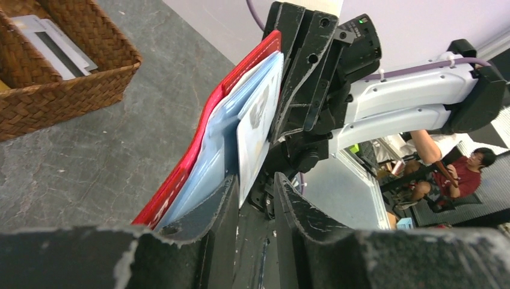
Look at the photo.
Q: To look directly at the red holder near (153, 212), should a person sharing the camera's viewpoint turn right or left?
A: left
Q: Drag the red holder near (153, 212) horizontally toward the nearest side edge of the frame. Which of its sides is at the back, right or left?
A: right
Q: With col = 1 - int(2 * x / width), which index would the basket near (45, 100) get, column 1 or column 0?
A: column 1
